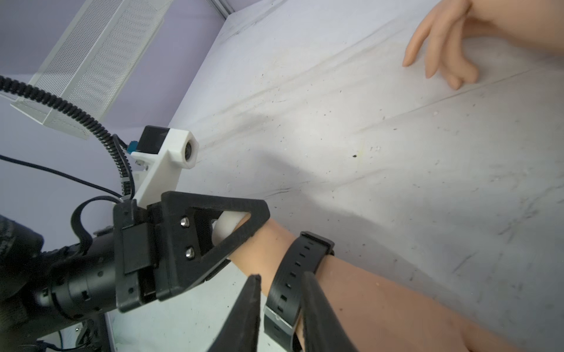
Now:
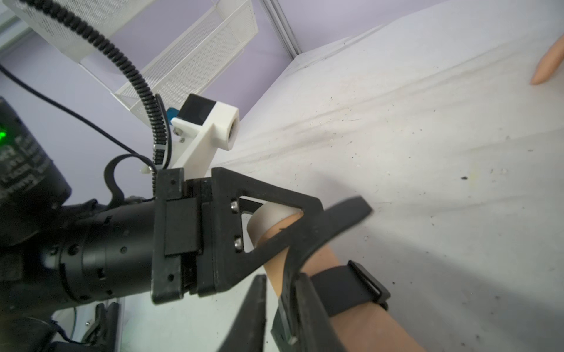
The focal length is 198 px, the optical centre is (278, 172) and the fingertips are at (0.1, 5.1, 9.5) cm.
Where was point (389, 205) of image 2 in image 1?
[306, 184]
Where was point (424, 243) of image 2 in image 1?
[327, 213]
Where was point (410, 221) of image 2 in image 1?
[319, 196]
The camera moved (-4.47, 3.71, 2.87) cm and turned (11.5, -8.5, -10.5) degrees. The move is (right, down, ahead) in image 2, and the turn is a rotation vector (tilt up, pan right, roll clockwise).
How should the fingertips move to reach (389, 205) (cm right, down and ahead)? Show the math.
Match in image 1: (306, 184)
Lens distortion: small
With the camera's turn undone = (306, 184) rotated by (-11.5, 8.5, 10.5) degrees = (332, 234)
Parallax in x = 332 - 389 = -57 px
Pixels from centre = 332 - 278 = 54 px
Depth = (focal length · move right - pixels from centre · move ahead) / parallax = (198 · (-4.47) - 54 · 2.87) / (-57) = (-885.06 - 154.98) / (-57) = -1040.04 / (-57) = 18.2 cm
Right of the camera = (x - centre x) · depth / focal length = (389 - 278) · 18.2 / 198 = 10.2 cm
Down from the camera = (y - centre y) · depth / focal length = (205 - 172) · 18.2 / 198 = 3.0 cm
Offset = (right, down, depth) - fingertips = (10.2, 3.0, 18.2) - (0.1, 5.1, 9.5) = (10.1, -2.1, 8.7) cm
Between the fingers? no
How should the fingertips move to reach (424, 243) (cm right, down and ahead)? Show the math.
Match in image 1: (327, 213)
Lens distortion: small
With the camera's turn undone = (327, 213) rotated by (-11.5, 8.5, 10.5) degrees = (351, 272)
Parallax in x = 351 - 424 = -73 px
Pixels from centre = 351 - 278 = 73 px
Depth = (focal length · move right - pixels from centre · move ahead) / parallax = (198 · (-4.47) - 73 · 2.87) / (-73) = (-885.06 - 209.51) / (-73) = -1094.57 / (-73) = 15.0 cm
Right of the camera ≈ 11.1 cm
Down from the camera ≈ 5.1 cm
Offset = (right, down, depth) - fingertips = (11.1, 5.1, 15.0) - (0.1, 5.1, 9.5) = (11.0, 0.0, 5.5) cm
Between the fingers? no
